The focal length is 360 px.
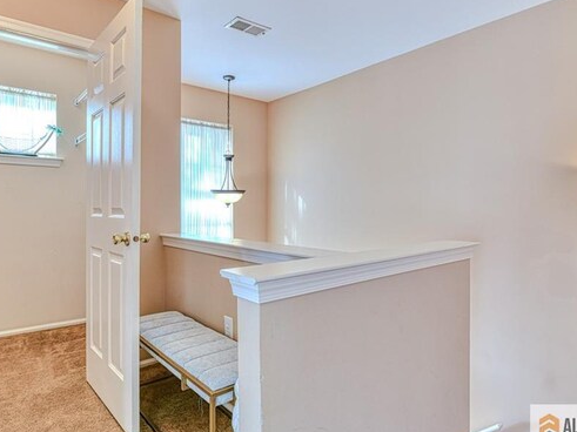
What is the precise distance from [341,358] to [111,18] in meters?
2.63

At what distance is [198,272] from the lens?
239 cm

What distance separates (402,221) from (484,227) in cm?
78

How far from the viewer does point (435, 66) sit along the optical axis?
3126 millimetres

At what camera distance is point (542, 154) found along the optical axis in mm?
2485

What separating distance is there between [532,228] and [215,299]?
2275 millimetres

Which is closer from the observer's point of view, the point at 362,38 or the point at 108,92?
the point at 108,92

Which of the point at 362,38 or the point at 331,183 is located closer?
the point at 362,38

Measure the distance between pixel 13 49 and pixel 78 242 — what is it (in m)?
1.69

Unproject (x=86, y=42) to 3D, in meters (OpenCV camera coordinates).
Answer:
(-1.31, -1.13, 2.36)

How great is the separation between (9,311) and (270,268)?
2.92 metres

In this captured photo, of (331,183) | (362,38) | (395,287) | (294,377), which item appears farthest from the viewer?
(331,183)

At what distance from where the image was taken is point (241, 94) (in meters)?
4.79

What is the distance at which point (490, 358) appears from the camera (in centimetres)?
277

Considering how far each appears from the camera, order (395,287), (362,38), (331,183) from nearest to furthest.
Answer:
(395,287)
(362,38)
(331,183)

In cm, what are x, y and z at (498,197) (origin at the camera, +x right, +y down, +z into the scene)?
(164, -14, 273)

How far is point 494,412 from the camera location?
2.75 metres

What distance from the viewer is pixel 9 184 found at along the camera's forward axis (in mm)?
3063

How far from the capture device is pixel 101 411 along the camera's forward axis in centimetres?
193

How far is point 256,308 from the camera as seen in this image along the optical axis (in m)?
1.10

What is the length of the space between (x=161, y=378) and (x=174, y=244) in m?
0.87

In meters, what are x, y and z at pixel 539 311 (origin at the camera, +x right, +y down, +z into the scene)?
(1.79, 0.68, 2.50)

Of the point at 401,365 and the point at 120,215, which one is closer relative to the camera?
the point at 401,365
